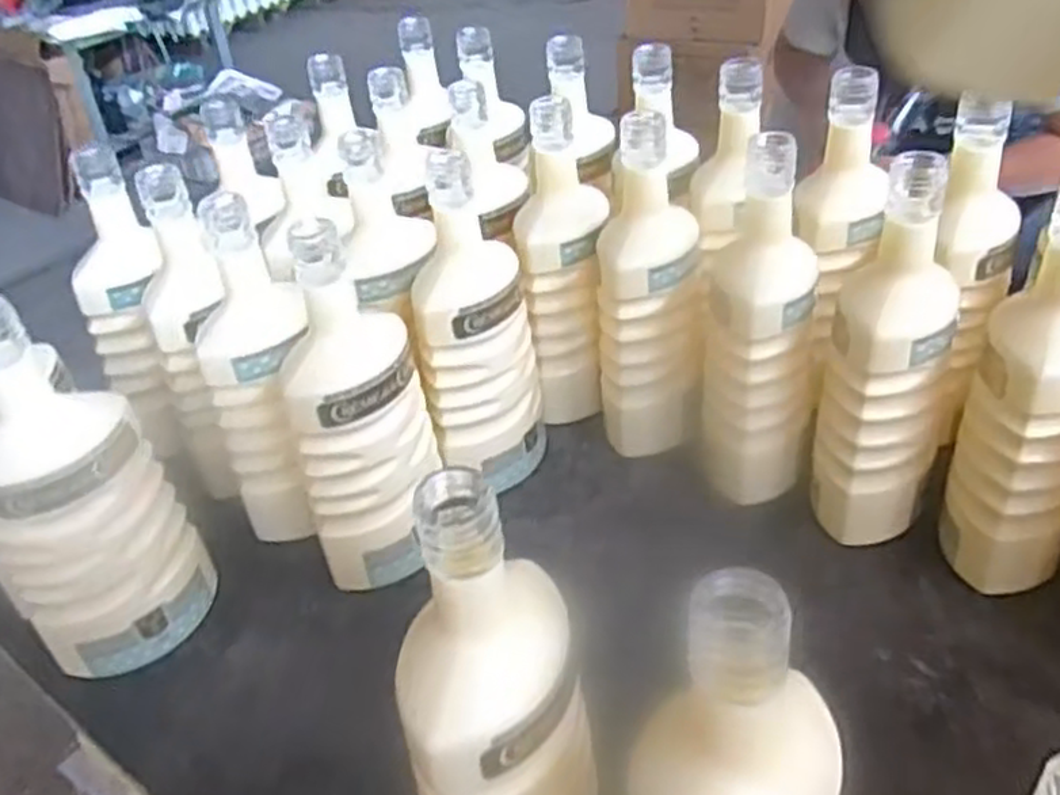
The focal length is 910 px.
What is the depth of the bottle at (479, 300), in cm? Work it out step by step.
Edge pixels: (441, 150), (499, 493)
True size ≈ 25.4 cm
Size in pixels = √((499 - 441)² + (493 - 150)²) = 348 px
Depth = focal length × true size / size in pixels = 910 × 25.4 / 348 = 66.4 cm
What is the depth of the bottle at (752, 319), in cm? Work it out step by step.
Edge pixels: (770, 132), (752, 506)
True size ≈ 25.2 cm
Size in pixels = √((770 - 752)² + (506 - 132)²) = 374 px
Depth = focal length × true size / size in pixels = 910 × 25.2 / 374 = 61.3 cm
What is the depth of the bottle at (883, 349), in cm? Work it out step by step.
Edge pixels: (923, 152), (859, 547)
True size ≈ 25.2 cm
Size in pixels = √((923 - 859)² + (547 - 152)²) = 400 px
Depth = focal length × true size / size in pixels = 910 × 25.2 / 400 = 57.3 cm
